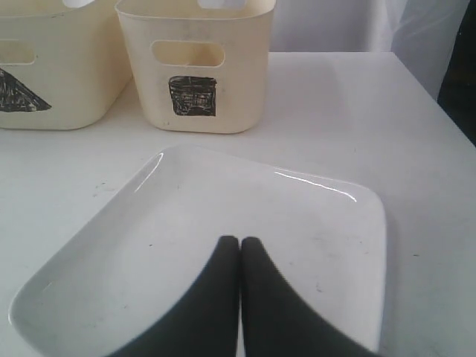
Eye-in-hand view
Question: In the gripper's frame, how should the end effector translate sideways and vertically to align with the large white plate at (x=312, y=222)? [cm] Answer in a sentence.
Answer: It's 7.2 cm right and 10.0 cm down in the gripper's frame.

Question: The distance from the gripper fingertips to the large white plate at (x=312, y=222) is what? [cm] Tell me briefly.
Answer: 23.6 cm.

